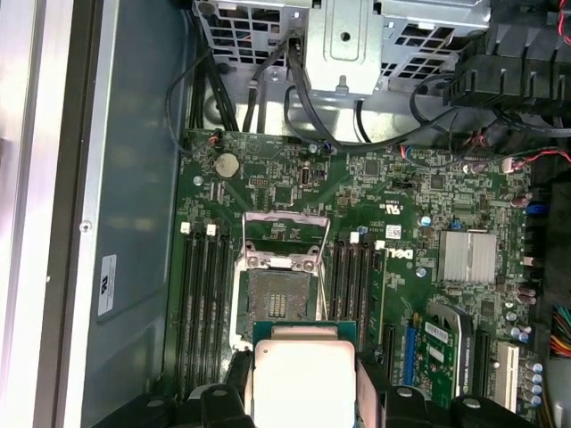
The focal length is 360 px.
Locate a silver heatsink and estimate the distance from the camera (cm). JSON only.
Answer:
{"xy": [467, 255], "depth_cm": 29.5}

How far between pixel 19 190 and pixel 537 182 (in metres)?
0.46

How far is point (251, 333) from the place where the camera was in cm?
29.1

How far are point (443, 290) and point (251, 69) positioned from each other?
259 millimetres

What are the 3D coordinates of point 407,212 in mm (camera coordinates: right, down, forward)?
(106, -5, 305)

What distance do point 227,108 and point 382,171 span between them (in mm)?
146

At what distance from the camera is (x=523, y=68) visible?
0.771 feet

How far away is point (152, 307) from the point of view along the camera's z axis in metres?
0.26

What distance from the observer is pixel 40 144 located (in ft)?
1.03

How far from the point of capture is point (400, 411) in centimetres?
9.8

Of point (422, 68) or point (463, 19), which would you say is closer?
point (463, 19)

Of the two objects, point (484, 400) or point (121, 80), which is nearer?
point (484, 400)

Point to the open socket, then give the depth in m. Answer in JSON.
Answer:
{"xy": [280, 293], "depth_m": 0.294}

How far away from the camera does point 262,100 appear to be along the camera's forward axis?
317 mm

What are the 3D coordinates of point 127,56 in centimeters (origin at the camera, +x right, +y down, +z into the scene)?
(-8.3, -8.6, 18.5)

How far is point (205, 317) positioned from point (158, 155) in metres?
0.14

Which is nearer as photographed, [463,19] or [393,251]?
[463,19]

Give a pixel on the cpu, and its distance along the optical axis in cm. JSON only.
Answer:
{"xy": [303, 375], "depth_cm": 14.6}

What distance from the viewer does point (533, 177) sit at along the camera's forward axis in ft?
1.01

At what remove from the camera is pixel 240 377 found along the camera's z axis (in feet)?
0.41
